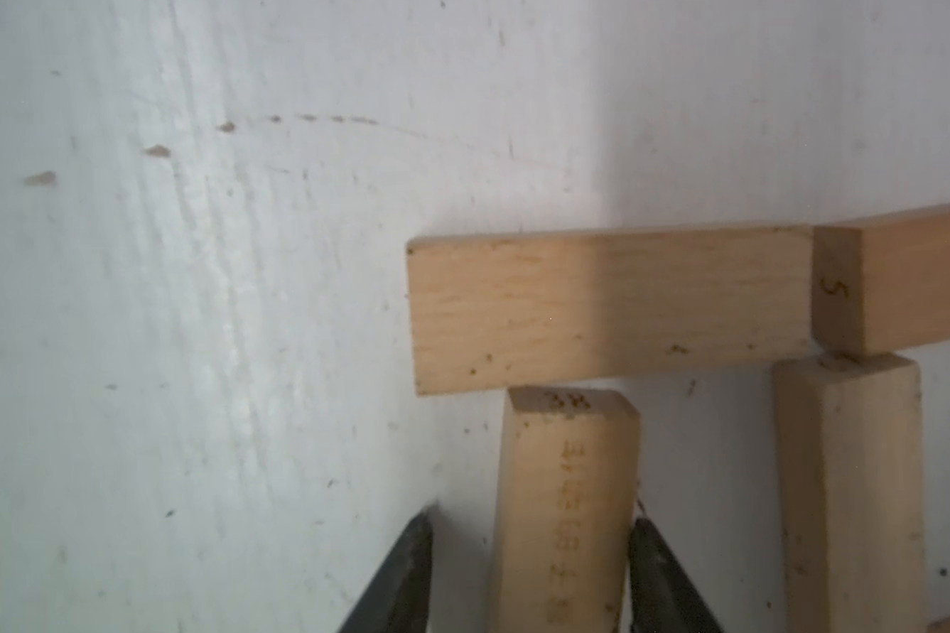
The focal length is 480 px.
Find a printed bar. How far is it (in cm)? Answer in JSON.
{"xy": [561, 442], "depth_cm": 8.5}
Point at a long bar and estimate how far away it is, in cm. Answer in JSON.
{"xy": [608, 309], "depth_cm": 8.6}
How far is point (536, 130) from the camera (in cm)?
9.3
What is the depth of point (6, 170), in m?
0.08
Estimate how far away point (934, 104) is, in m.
0.11
